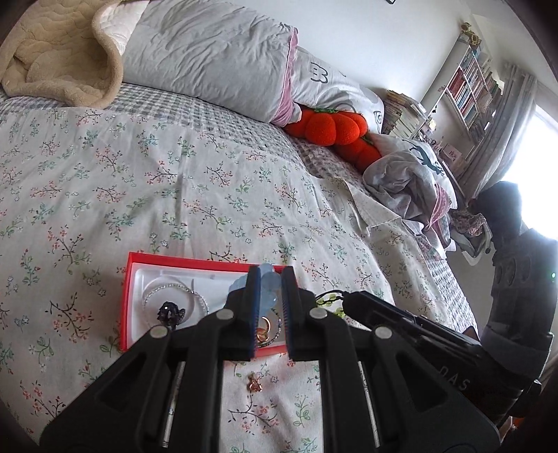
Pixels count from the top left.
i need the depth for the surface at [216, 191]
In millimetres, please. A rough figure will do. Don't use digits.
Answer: Three hundred eighty-four millimetres
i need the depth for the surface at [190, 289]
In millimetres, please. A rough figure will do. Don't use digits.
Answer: One hundred ninety-five millimetres
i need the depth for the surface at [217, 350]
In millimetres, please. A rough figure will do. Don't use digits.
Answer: Sixty-one millimetres
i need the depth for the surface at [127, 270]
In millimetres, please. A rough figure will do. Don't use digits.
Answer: One hundred fifty-six millimetres
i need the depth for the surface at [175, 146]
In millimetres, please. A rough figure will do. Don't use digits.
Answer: Three hundred sixty-seven millimetres
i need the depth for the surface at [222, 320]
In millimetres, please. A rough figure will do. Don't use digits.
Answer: Seventy-five millimetres
